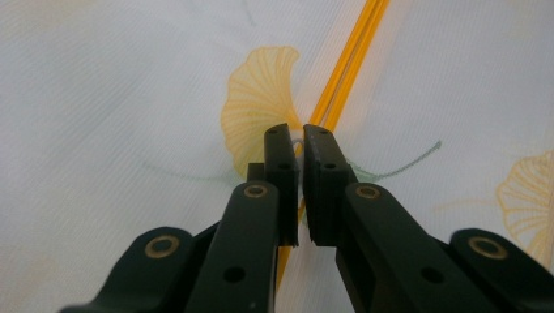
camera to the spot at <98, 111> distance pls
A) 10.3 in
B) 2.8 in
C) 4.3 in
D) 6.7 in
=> C
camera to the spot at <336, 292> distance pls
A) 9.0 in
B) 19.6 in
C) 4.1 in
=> C
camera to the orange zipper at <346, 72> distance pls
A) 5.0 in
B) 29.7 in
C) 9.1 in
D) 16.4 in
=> A
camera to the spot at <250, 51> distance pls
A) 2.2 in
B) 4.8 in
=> B
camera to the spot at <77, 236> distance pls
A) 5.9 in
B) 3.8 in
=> B
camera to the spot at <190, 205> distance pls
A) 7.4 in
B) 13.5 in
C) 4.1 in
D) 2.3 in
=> C
